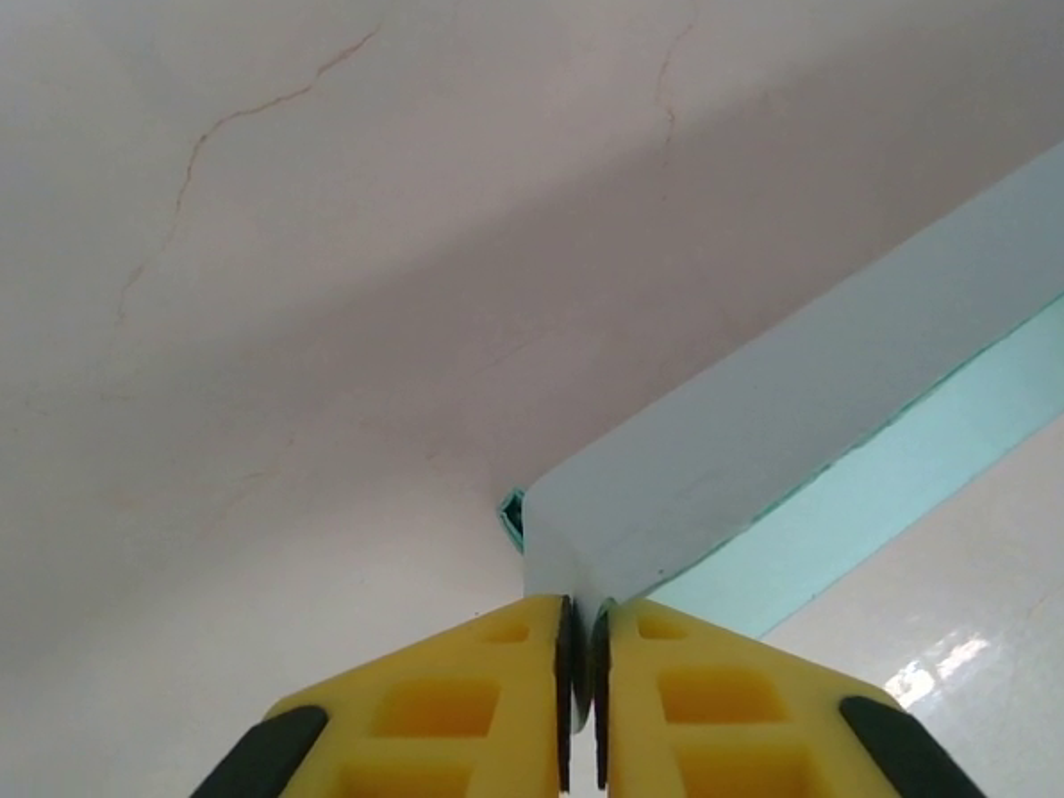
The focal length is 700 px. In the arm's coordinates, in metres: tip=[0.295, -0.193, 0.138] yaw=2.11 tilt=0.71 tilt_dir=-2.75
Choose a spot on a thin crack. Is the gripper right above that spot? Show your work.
Thin crack: pixel (343, 56)
Spot straight below the gripper: (532, 585)
Offset right in the picture ≈ -0.067 m
Offset up in the picture ≈ 0.175 m
Picture right, in the arm's axes = (cos(yaw), sin(yaw)) = (cos(2.11), sin(2.11)) = (-0.513, 0.858)
Picture up, in the arm's axes = (-sin(yaw), cos(yaw)) = (-0.858, -0.513)
Move = offset right × picture right + offset up × picture up = -0.067 × (-0.513, 0.858) + 0.175 × (-0.858, -0.513) = (-0.116, -0.147) m
New position = tip + move = (0.295, -0.193) + (-0.116, -0.147) = (0.179, -0.340) m
Distance to move = √((-0.116)² + (-0.147)²) = 0.187 m
Lined up (within 0.02 m)? 0.187 ≥ 0.02, so no
